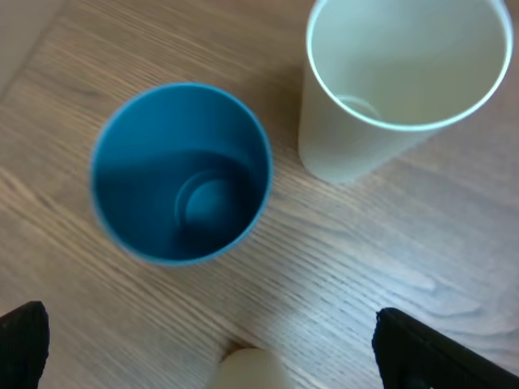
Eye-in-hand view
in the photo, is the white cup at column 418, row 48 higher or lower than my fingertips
higher
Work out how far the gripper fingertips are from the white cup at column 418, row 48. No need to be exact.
0.21 metres
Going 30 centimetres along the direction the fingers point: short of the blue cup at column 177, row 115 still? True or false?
false
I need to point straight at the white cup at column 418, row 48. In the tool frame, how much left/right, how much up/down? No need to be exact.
right by 0.12 metres / up by 0.06 metres
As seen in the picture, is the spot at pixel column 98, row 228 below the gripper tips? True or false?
false
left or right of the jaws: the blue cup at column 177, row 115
left
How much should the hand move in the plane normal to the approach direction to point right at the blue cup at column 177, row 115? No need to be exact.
left by 0.02 metres / up by 0.02 metres
